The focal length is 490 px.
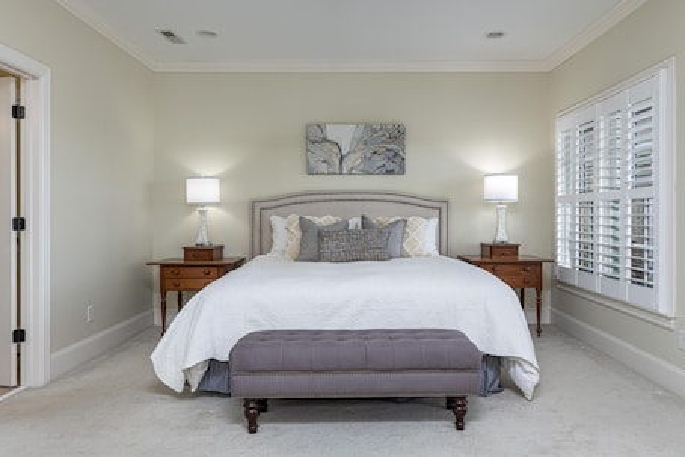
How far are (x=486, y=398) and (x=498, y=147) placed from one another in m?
3.05

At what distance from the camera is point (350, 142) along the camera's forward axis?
522 cm

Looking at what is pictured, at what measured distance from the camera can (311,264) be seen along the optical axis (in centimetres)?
399

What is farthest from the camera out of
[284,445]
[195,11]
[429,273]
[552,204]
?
[552,204]

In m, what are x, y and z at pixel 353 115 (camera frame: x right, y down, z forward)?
(0.12, -1.23, 5.28)

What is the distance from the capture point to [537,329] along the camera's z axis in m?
4.74

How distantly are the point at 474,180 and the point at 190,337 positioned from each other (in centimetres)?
352

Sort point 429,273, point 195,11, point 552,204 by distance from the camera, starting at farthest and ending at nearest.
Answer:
point 552,204, point 195,11, point 429,273

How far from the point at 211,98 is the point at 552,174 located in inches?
149

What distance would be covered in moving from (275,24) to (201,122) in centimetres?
160

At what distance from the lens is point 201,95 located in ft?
17.4

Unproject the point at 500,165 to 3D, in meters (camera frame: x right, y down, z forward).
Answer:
(1.72, -0.69, 5.30)

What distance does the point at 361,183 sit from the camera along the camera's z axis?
17.3 feet

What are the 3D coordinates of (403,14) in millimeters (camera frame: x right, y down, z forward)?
(500, -1752, 3959)

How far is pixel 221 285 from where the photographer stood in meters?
3.10

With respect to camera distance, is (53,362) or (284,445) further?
(53,362)

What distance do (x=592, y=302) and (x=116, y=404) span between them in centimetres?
386

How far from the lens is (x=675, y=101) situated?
3167 mm

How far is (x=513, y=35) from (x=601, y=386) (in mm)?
3066

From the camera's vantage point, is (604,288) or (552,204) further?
(552,204)

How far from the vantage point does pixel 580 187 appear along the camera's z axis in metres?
4.52

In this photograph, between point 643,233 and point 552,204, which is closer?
point 643,233

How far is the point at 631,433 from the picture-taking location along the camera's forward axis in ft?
8.52
